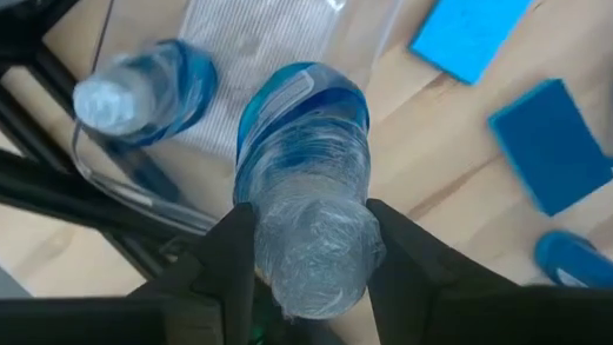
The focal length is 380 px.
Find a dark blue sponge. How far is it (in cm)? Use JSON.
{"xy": [550, 146], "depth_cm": 32.1}
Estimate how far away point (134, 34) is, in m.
0.321
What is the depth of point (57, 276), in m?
0.368
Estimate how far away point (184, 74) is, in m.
0.224
